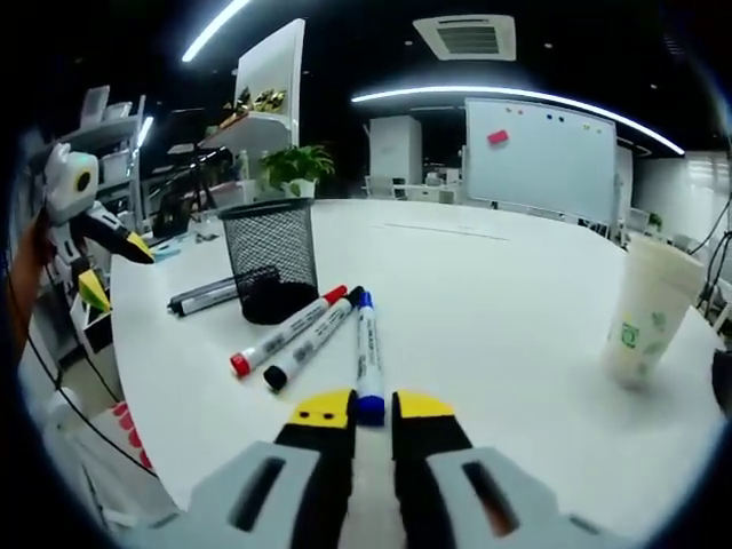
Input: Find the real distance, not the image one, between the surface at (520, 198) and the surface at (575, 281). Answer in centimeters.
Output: Approximately 103.3 cm.
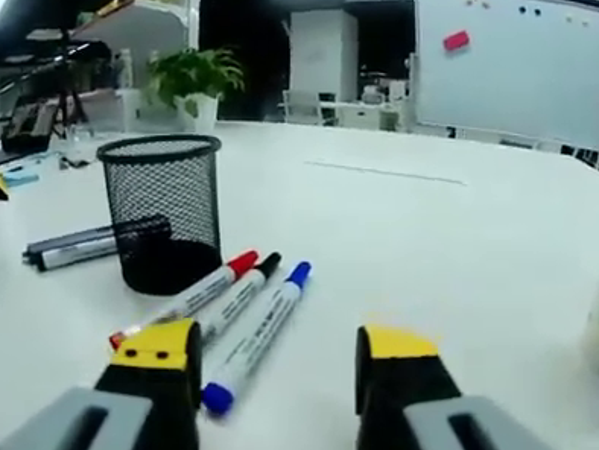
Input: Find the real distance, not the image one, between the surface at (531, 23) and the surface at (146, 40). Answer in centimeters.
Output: Approximately 177.2 cm.
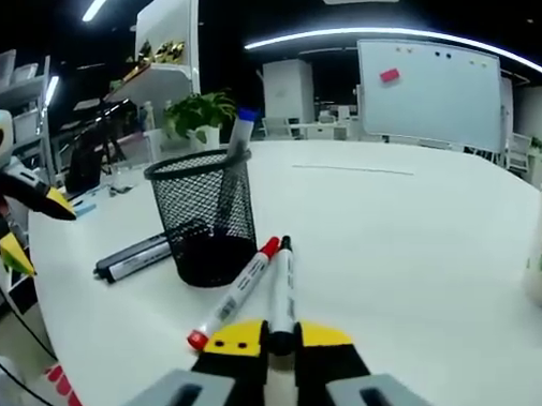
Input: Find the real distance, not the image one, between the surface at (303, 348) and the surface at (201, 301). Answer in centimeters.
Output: Approximately 10.7 cm.
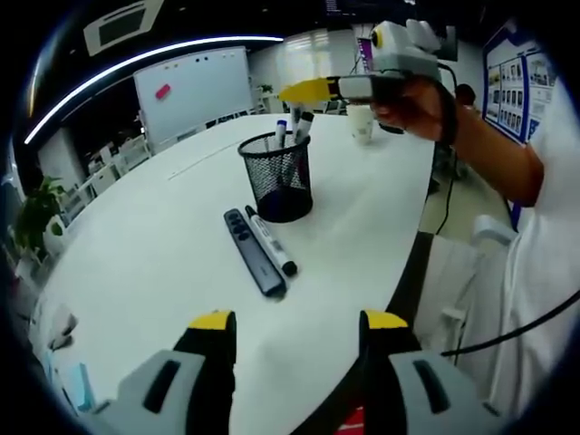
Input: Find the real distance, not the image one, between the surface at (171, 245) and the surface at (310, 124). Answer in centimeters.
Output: Approximately 25.3 cm.
